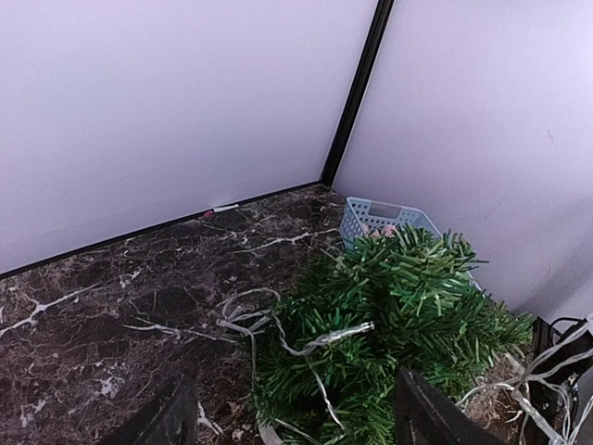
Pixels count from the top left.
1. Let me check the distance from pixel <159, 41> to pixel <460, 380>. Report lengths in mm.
527 millimeters
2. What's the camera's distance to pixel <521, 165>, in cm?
58.5 centimeters
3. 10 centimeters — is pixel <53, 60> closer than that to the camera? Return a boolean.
false
